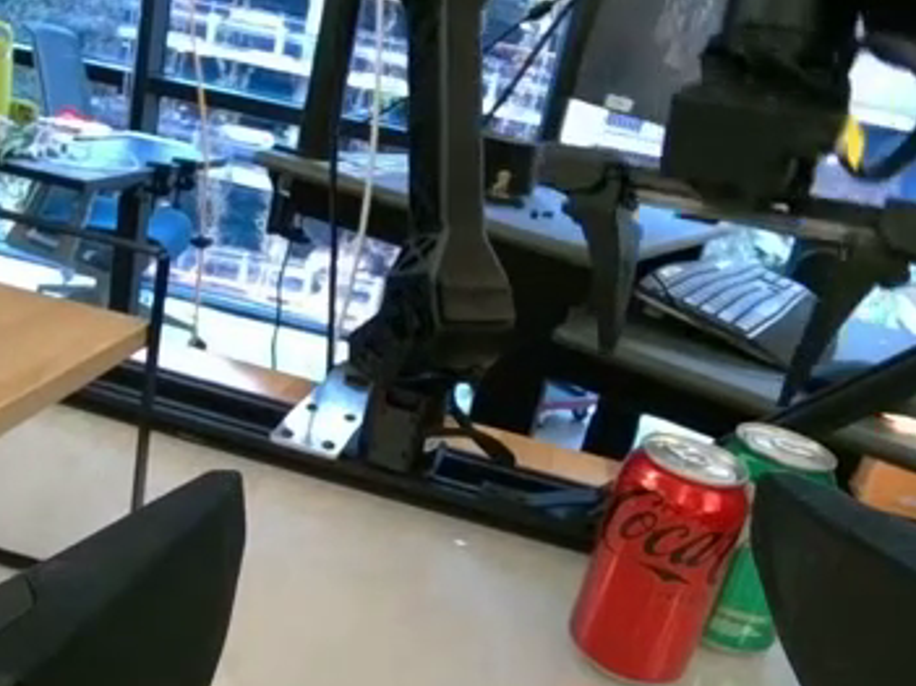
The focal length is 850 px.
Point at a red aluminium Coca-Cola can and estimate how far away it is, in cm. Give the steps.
Position in the image: (677, 515)
Endpoints: (620, 678), (699, 442)
Apparent span = sqrt((699 - 620)^2 + (678 - 442)^2) = 249 px
True span: about 12.9 cm
Depth = focal length * true span / apparent span = 850 * 12.9 / 249 = 44.0 cm
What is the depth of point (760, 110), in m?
0.33
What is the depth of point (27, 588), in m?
0.07
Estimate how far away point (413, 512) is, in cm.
56.3
